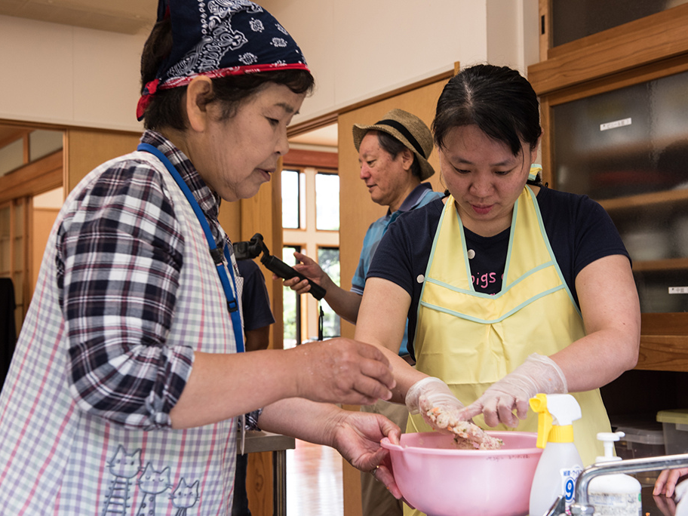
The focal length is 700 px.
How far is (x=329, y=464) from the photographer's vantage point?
6491 millimetres

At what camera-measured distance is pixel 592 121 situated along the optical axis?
2.90 m

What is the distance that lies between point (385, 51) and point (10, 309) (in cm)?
538

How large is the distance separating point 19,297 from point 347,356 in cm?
765

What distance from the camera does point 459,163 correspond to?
1.47 m

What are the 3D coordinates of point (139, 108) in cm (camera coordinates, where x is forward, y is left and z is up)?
(113, 33, 24)

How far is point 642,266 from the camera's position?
8.94ft

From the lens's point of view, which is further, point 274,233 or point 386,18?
point 274,233

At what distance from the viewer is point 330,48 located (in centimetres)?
414

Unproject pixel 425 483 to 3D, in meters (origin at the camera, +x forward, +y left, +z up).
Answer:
(1.06, -0.12, -0.34)

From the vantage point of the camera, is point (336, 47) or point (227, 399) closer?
point (227, 399)

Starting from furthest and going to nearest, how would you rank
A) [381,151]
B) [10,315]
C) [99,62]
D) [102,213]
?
[10,315], [99,62], [381,151], [102,213]

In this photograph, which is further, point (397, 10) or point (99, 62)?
point (99, 62)

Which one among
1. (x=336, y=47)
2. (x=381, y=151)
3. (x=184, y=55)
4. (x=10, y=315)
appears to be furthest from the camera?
(x=10, y=315)

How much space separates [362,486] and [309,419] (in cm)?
160

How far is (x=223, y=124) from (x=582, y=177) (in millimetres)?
2235

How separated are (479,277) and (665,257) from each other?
1441mm

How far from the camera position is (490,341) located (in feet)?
4.86

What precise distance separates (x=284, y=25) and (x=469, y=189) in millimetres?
3495

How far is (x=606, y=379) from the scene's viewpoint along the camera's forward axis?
1.33m

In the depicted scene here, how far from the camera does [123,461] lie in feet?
3.01

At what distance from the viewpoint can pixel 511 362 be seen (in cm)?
146

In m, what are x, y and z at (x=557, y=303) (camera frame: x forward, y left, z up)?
(1.47, -0.45, -0.10)
